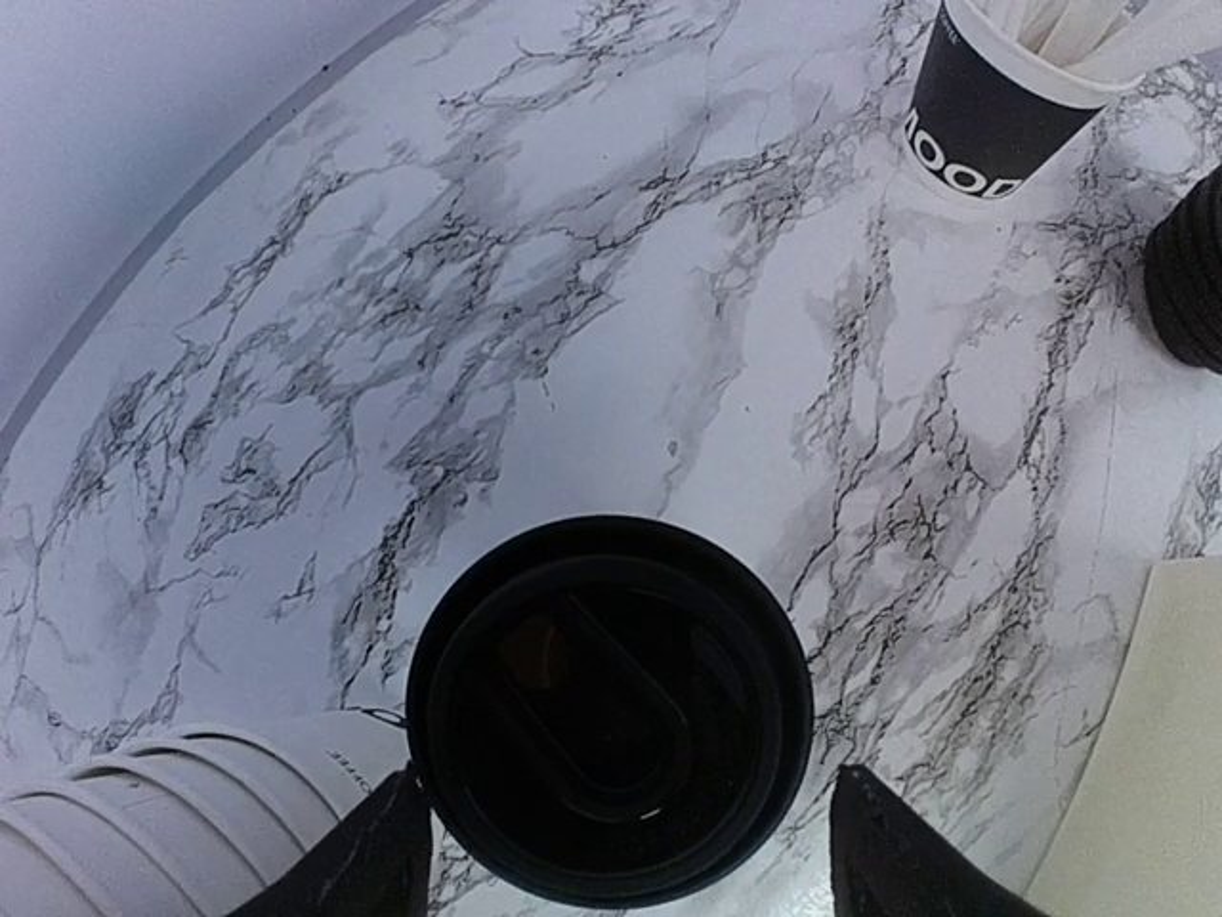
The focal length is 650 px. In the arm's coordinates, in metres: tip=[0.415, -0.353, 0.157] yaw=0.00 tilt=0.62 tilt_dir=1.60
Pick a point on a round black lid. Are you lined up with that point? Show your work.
Round black lid: at (613, 707)
Going straight down, the gripper lands at: (633, 766)
Offset right in the picture ≈ -0.004 m
Offset up in the picture ≈ 0.012 m
Picture right, in the arm's axes = (cos(yaw), sin(yaw)) = (cos(0.00), sin(0.00)) = (1.000, 0.000)
Picture up, in the arm's axes = (-sin(yaw), cos(yaw)) = (0.000, 1.000)
Move = offset right × picture right + offset up × picture up = -0.004 × (1.000, 0.000) + 0.012 × (0.000, 1.000) = (-0.004, 0.012) m
Target = tip + move = (0.415, -0.353) + (-0.004, 0.012) = (0.411, -0.341) m
Distance to move = √((-0.004)² + 0.012²) = 0.013 m
Lined up (within 0.02 m)? 0.013 < 0.02, so yes
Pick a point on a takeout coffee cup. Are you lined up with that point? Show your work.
Takeout coffee cup: at (995, 109)
Going straight down, the gripper lands at: (633, 766)
Offset right in the picture ≈ 0.144 m
Offset up in the picture ≈ 0.205 m
Picture right, in the arm's axes = (cos(yaw), sin(yaw)) = (cos(0.00), sin(0.00)) = (1.000, 0.000)
Picture up, in the arm's axes = (-sin(yaw), cos(yaw)) = (0.000, 1.000)
Move = offset right × picture right + offset up × picture up = 0.144 × (1.000, 0.000) + 0.205 × (0.000, 1.000) = (0.144, 0.205) m
Target = tip + move = (0.415, -0.353) + (0.144, 0.205) = (0.559, -0.148) m
Distance to move = √(0.144² + 0.205²) = 0.251 m
Lined up (within 0.02 m)? 0.251 ≥ 0.02, so no
